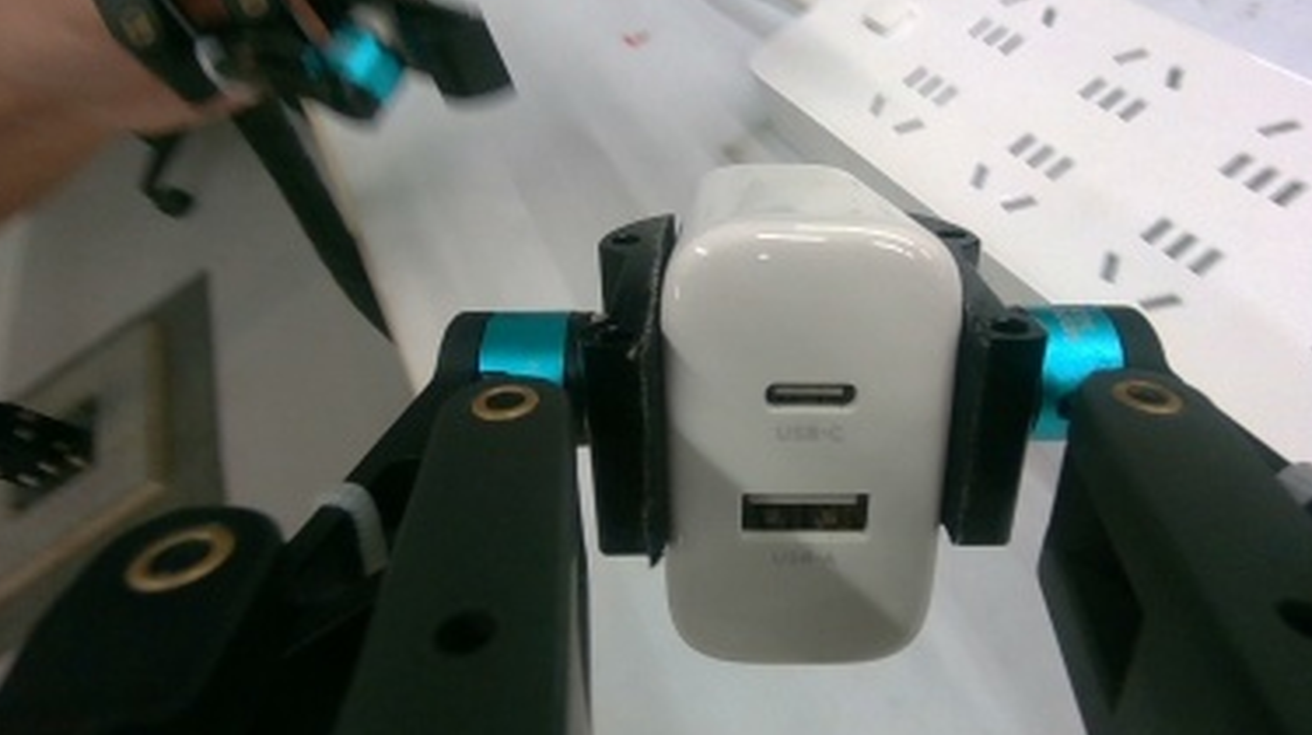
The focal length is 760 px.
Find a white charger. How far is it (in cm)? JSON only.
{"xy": [809, 313], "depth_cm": 8.4}
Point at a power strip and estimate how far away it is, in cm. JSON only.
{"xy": [1177, 187], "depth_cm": 18.1}
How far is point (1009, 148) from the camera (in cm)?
20.3
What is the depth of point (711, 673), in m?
0.189
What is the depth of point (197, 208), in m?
1.730
